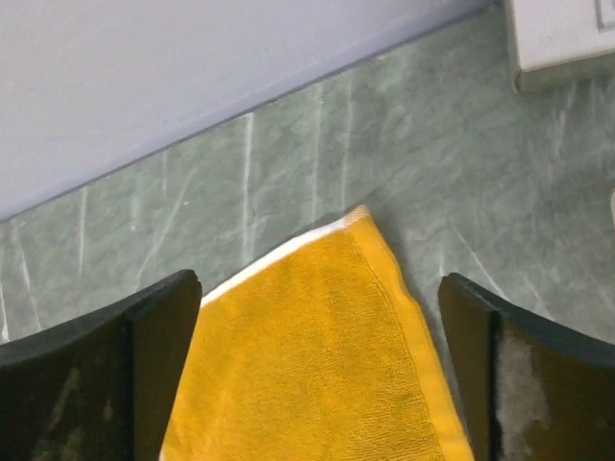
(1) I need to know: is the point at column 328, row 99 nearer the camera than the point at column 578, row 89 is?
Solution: No
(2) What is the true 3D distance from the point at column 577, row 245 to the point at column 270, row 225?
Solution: 15.0cm
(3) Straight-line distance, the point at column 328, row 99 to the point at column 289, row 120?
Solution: 2.5cm
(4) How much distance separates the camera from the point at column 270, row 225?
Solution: 23.6cm
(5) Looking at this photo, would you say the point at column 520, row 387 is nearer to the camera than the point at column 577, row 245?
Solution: Yes
